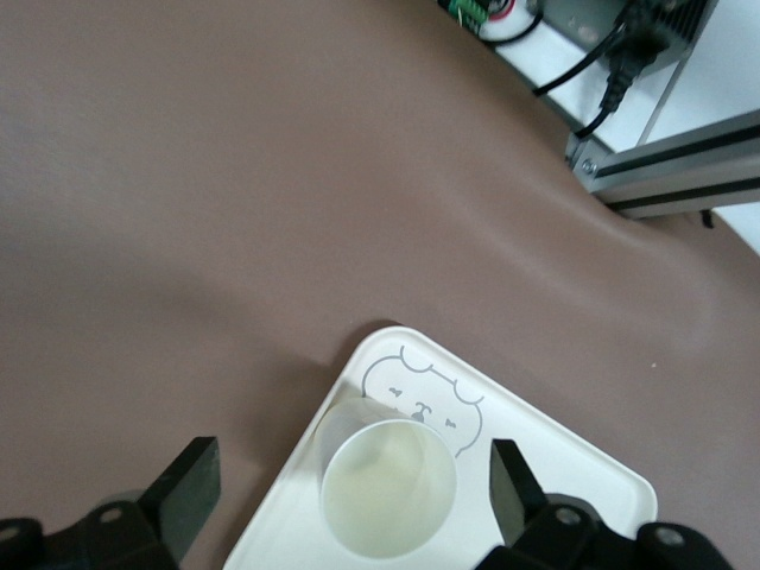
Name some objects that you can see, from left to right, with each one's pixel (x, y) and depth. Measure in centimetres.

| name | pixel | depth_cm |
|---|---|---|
| white tray | [399, 367] | 32.5 |
| aluminum frame | [716, 164] | 26.0 |

